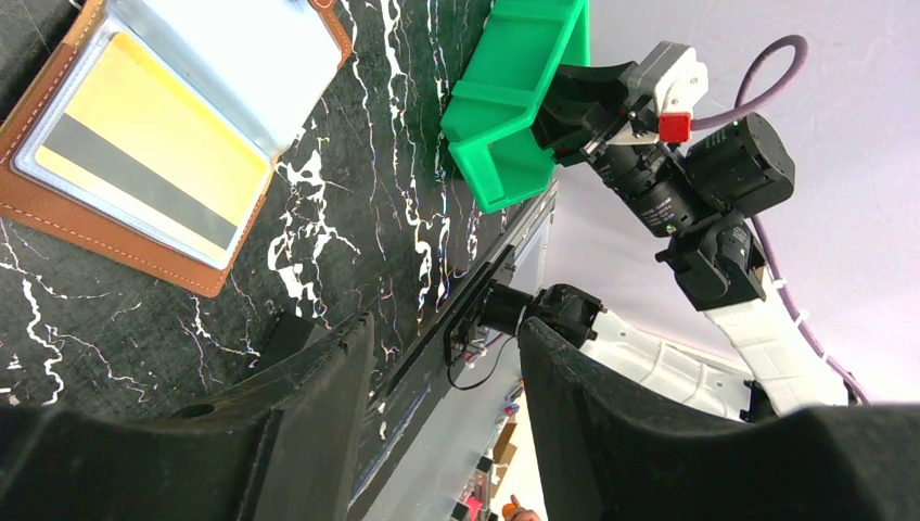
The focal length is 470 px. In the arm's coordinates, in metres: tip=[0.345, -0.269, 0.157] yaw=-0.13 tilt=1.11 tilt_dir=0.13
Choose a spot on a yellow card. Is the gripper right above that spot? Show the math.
Yellow card: at (140, 163)
Going straight down, the gripper lands at: (177, 222)
Error right in the picture ≈ -0.005 m
Error up in the picture ≈ 0.028 m
Picture right, in the arm's axes = (cos(yaw), sin(yaw)) = (cos(-0.13), sin(-0.13)) = (0.992, -0.130)
Picture up, in the arm's axes = (-sin(yaw), cos(yaw)) = (0.130, 0.992)
Move = error right * picture right + error up * picture up = -0.005 * (0.992, -0.130) + 0.028 * (0.130, 0.992) = (-0.001, 0.028) m
New position = tip + move = (0.345, -0.269) + (-0.001, 0.028) = (0.344, -0.241) m
Length of the move = sqrt((-0.001)^2 + 0.028^2) = 0.028 m
Lined up (within 0.02 m)? 0.028 >= 0.02, so no
